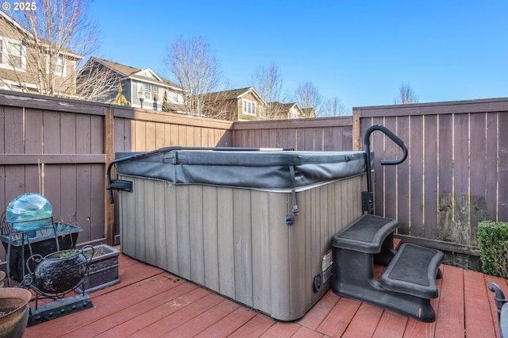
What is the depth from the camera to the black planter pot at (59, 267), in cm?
174.9
